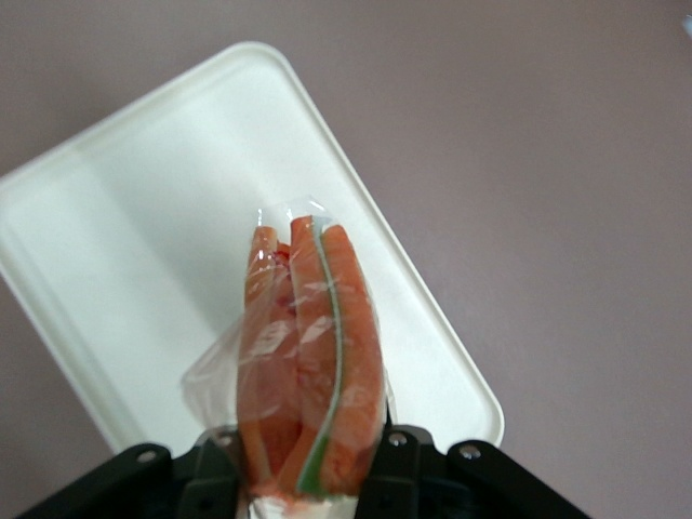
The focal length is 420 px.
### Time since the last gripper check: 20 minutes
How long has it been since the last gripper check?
It has been 20 minutes since the last gripper check.

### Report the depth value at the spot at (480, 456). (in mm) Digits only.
99

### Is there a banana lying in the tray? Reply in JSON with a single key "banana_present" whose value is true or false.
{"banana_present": false}

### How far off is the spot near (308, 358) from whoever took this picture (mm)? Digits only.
122

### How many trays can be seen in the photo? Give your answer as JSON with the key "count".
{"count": 1}

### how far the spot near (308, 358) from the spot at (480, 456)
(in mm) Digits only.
52

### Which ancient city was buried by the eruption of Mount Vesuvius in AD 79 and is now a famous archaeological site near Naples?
The city was Pompeii.

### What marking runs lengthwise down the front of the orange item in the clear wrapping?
A green stripe

